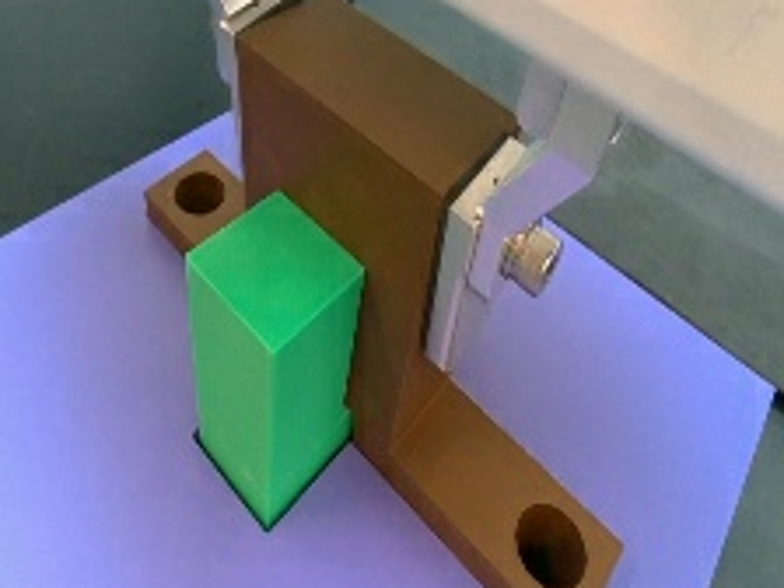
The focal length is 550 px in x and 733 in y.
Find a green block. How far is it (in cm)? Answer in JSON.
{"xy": [274, 302], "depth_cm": 12.2}
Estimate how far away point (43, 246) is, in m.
0.197
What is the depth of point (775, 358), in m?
0.273
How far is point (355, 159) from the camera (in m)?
0.115
